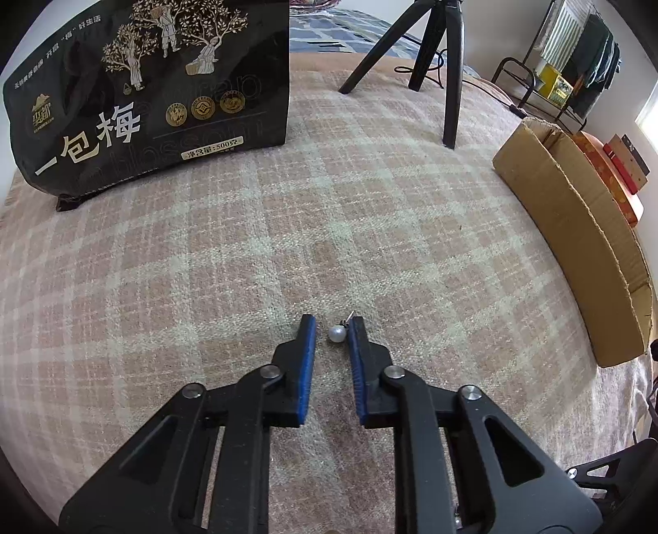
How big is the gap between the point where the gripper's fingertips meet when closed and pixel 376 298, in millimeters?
28

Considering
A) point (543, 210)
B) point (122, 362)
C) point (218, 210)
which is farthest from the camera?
point (543, 210)

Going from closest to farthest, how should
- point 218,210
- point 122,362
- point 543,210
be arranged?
point 122,362 → point 218,210 → point 543,210

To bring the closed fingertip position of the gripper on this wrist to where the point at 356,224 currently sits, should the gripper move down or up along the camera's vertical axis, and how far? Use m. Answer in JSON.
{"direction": "up", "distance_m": 0.056}

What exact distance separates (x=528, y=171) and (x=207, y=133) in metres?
0.26

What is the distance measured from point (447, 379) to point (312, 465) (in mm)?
82

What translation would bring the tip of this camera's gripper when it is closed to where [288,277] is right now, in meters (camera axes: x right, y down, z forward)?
(-0.021, -0.025, 0.000)

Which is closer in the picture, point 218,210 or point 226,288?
point 226,288

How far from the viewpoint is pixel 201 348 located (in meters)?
0.11

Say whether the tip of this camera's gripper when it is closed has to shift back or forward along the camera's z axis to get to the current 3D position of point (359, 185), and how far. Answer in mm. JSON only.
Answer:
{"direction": "forward", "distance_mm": 36}

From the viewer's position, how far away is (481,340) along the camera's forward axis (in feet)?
0.41

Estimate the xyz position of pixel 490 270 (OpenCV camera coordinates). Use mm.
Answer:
(111, 8, 150)

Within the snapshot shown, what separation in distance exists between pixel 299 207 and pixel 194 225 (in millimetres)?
66

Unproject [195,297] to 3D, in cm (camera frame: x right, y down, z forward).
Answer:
(-7.0, 2.0, 11.8)

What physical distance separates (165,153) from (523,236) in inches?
11.42

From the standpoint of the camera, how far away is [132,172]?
5.47 inches

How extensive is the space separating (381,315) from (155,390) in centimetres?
12.5

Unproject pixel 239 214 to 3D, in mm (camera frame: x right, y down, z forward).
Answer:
(-54, -27, 145)

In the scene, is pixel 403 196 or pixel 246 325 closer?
pixel 246 325

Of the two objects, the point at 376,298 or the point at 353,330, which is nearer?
the point at 353,330

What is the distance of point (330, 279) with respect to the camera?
0.13 metres

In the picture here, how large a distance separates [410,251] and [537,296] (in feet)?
0.38

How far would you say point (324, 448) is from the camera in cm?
9.4

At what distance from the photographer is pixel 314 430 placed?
0.10m

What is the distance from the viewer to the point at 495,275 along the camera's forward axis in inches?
5.84

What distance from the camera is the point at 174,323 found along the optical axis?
10.9 cm

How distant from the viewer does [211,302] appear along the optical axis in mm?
118
